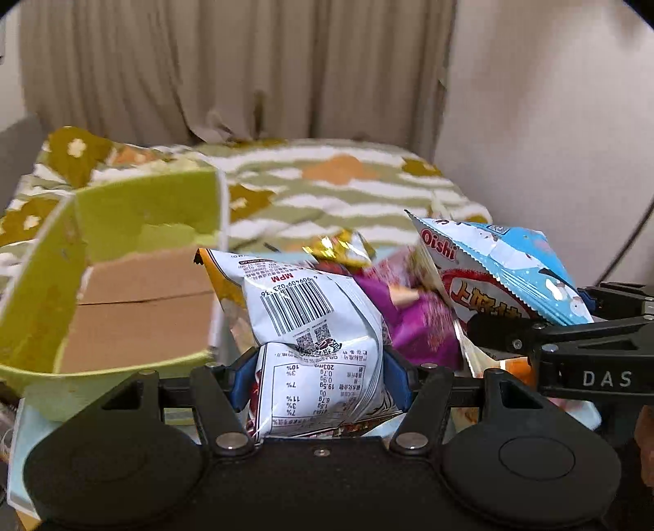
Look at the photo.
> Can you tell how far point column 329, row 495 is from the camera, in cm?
4.5
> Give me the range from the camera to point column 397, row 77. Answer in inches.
43.8
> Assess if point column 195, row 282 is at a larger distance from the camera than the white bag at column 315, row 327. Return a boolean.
True
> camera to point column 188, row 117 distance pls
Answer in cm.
103.0
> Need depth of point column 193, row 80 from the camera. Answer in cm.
94.4
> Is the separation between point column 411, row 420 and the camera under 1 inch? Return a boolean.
False
